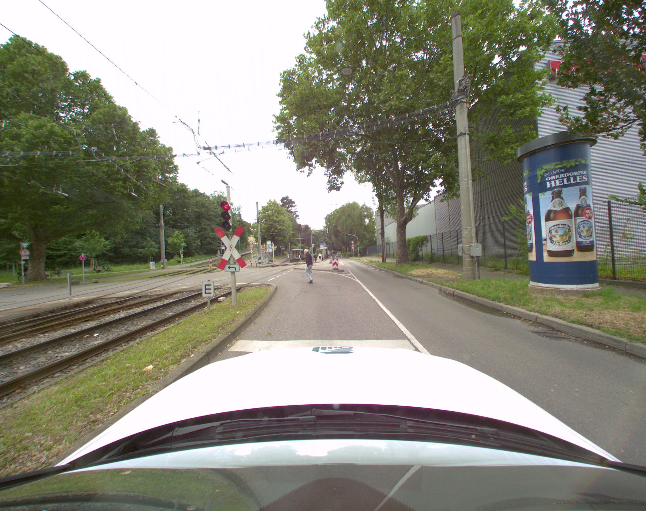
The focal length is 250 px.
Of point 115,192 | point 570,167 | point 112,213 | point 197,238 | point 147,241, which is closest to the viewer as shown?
point 570,167

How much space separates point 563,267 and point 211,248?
254 feet

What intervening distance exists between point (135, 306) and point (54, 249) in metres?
50.5

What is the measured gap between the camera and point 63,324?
7.30 meters

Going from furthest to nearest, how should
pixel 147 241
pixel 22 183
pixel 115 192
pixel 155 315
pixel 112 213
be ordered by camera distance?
1. pixel 147 241
2. pixel 112 213
3. pixel 115 192
4. pixel 22 183
5. pixel 155 315

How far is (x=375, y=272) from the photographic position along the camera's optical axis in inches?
773

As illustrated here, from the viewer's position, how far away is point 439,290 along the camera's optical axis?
33.1 ft

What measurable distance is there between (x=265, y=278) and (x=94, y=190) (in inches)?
849

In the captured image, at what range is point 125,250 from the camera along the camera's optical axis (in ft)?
165

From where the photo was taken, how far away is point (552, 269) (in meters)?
6.45

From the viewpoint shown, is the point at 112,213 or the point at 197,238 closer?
the point at 112,213

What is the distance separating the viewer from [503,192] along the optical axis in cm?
1693

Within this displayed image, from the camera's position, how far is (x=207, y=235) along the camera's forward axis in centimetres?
6498

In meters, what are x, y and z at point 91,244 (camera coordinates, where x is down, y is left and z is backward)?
(-1.72, 36.38, -40.35)

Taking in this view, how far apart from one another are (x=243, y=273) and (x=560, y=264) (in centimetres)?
2296

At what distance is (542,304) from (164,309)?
36.1 ft

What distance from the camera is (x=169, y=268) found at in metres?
45.5

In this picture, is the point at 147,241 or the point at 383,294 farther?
the point at 147,241

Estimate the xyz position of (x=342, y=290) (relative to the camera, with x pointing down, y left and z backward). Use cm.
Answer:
(141, -82, -1031)

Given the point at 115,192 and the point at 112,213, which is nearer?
the point at 115,192

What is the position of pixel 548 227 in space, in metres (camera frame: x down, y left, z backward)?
(-0.74, -5.94, -6.47)

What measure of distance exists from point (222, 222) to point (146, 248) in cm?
3030

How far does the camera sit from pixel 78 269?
3918cm
